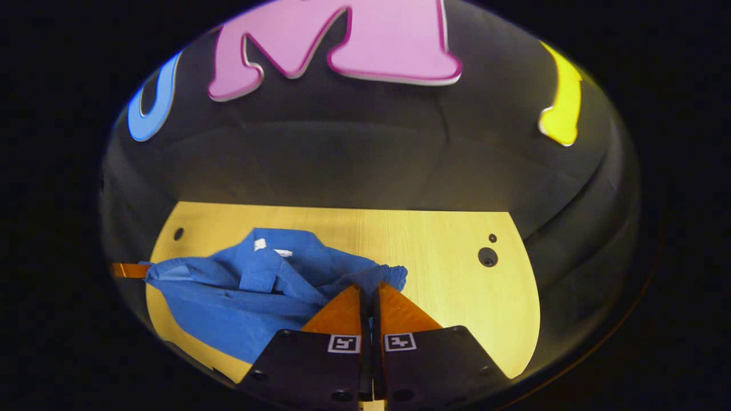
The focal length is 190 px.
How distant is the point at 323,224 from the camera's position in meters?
0.407

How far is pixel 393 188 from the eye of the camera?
36.5 cm

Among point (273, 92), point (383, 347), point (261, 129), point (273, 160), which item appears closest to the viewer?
point (383, 347)

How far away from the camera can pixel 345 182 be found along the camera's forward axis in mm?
354

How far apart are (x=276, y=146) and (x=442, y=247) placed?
1.311 ft

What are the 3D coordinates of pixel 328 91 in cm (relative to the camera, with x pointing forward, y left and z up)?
(18.6, 5.0, 17.4)

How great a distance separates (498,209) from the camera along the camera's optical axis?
0.419 meters

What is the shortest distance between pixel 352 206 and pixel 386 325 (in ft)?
1.175

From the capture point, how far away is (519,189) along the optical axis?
1.086 feet

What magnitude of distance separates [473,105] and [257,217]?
52.2 centimetres

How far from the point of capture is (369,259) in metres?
0.334

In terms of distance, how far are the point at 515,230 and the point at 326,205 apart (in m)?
0.522

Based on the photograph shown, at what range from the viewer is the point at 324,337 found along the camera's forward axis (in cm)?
6.4

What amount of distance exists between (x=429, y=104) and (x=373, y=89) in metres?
0.077

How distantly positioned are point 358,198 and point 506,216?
16.80 inches

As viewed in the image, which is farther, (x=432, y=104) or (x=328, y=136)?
(x=328, y=136)

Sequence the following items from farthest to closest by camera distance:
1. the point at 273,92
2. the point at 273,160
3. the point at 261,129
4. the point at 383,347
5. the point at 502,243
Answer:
the point at 502,243
the point at 273,160
the point at 261,129
the point at 273,92
the point at 383,347

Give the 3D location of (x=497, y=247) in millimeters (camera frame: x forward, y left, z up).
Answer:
(360, -322, -105)

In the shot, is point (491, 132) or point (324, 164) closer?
point (491, 132)

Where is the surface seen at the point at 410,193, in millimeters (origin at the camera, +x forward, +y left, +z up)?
(379, -92, 40)

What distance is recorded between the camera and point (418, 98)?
0.623 ft

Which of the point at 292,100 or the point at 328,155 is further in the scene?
the point at 328,155

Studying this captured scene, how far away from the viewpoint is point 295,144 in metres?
0.266
